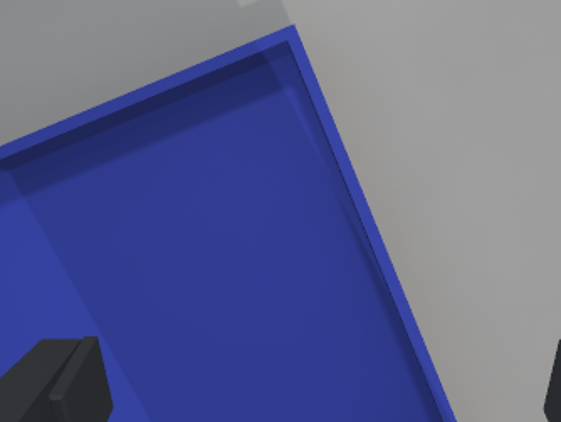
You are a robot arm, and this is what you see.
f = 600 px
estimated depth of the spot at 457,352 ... 225 mm
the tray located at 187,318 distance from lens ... 234 mm
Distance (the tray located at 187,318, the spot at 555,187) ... 151 mm
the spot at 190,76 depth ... 220 mm
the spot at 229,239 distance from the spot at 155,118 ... 54 mm
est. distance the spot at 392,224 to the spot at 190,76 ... 92 mm
